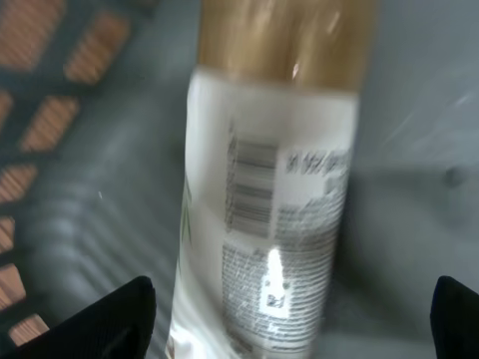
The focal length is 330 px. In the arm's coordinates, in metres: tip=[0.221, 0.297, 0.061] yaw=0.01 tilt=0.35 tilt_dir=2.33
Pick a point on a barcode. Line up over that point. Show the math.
Barcode: at (251, 179)
Going straight down, the gripper lands at: (284, 295)
Offset right in the image ≈ -0.006 m
Offset up in the image ≈ 0.036 m
Image right, in the arm's axes = (cos(yaw), sin(yaw)) = (cos(0.01), sin(0.01)) = (1.000, 0.010)
Image up, in the arm's axes = (-sin(yaw), cos(yaw)) = (-0.010, 1.000)
Move = offset right × image right + offset up × image up = -0.006 × (1.000, 0.010) + 0.036 × (-0.010, 1.000) = (-0.006, 0.036) m
Target = tip + move = (0.221, 0.297) + (-0.006, 0.036) = (0.215, 0.333) m
Distance to move = √((-0.006)² + 0.036²) = 0.036 m
Lined up before the move (within 0.02 m)? 0.036 ≥ 0.02, so no
